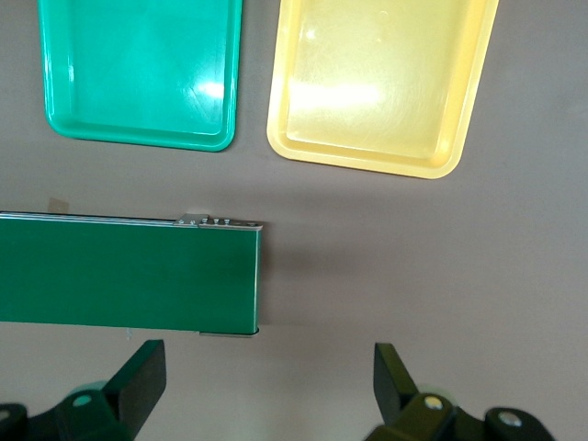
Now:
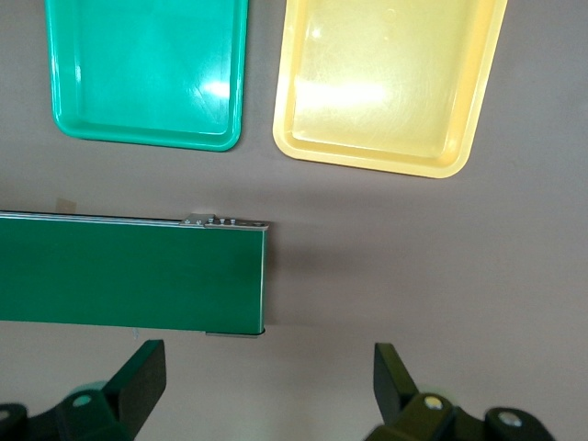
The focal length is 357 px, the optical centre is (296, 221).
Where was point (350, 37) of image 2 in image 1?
[344, 38]
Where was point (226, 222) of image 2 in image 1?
[220, 222]
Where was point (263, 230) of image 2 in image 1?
[257, 230]
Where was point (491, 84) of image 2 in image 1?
[483, 86]
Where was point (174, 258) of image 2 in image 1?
[168, 258]
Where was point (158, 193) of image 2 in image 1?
[152, 193]
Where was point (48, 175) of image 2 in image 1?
[40, 174]
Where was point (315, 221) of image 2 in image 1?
[309, 221]
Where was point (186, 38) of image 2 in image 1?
[180, 38]
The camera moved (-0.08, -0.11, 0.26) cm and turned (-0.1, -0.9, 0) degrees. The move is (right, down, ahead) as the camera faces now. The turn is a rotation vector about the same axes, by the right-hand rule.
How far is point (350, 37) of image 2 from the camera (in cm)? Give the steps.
In image 1: (344, 38)
Lens distortion: small
Corrected for the turn = (344, 38) rotated by (0.1, 0.9, 0) degrees = (350, 37)
Parallax in x = 350 − 350 = 0 px, too small to triangulate
Estimated depth ≈ 46.5 cm
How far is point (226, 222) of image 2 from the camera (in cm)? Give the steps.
In image 1: (220, 222)
Lens distortion: small
Corrected for the turn = (220, 222) rotated by (0.1, 0.9, 0) degrees = (226, 221)
Parallax in y = 221 − 222 = -1 px, too small to triangulate
Estimated depth ≈ 47.7 cm
